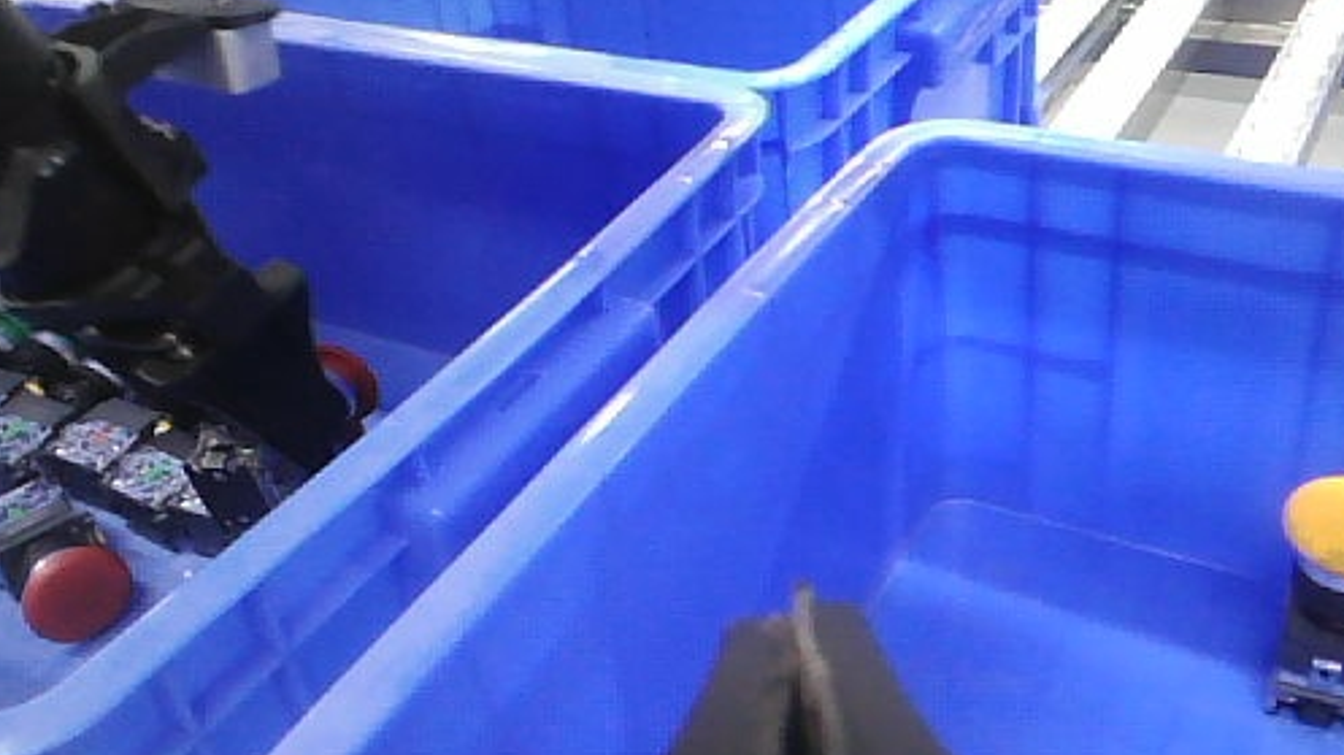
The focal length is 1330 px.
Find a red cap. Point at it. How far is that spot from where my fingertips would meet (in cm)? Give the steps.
Where the fingertips would meet: pixel (804, 713), depth ≈ 11.7 cm
Red cap: pixel (79, 588), depth ≈ 49.9 cm
Ahead = object depth − fingertip depth = 49.9 − 11.7 = 38.2 cm
Right of the fingertips ≈ -25.9 cm
Down from the fingertips ≈ 5.7 cm
Distance = √(ahead² + right² + down²) = √(38.2² + (-25.9)² + 5.7²) = 46.5 cm
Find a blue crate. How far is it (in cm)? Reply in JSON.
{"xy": [1015, 399], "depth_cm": 48.6}
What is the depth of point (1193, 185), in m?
0.408
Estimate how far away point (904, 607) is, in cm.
48.3
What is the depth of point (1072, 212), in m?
0.434
